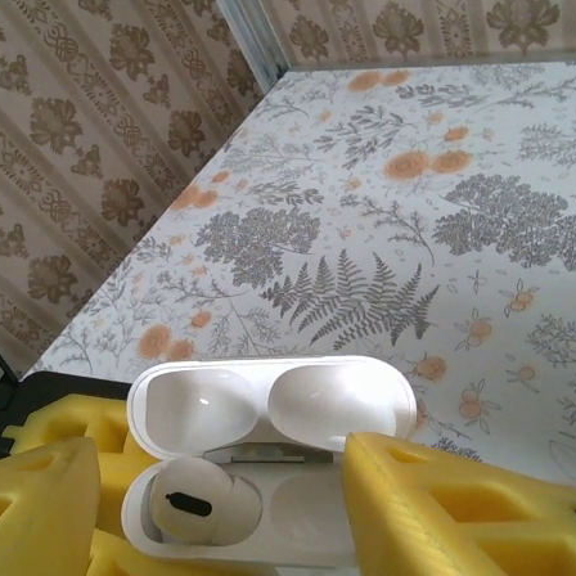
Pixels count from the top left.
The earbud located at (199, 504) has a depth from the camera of 3.7in.
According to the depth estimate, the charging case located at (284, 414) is 4.0in from the camera.
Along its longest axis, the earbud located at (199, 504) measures 0.8in.
